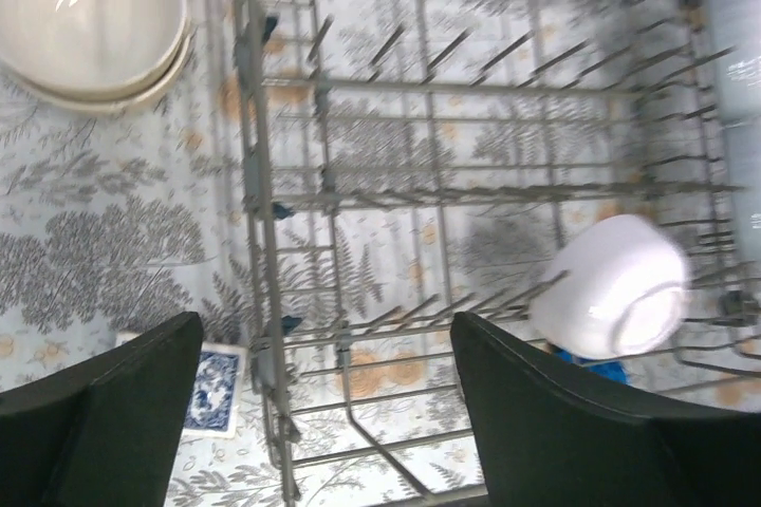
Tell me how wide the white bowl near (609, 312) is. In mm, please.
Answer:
100
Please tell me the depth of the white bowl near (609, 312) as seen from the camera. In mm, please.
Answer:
295
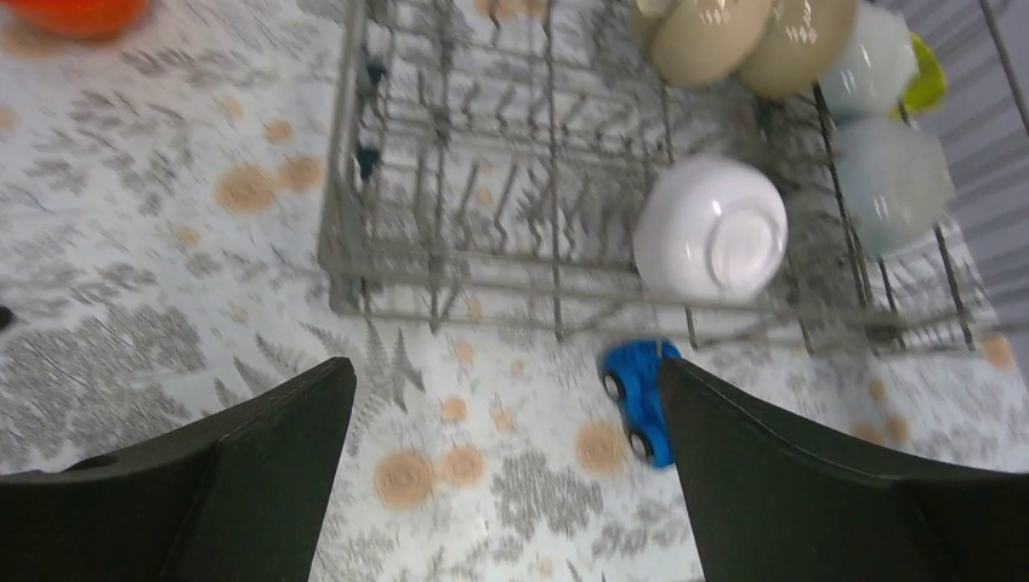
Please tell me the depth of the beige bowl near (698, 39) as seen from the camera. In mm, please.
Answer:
388
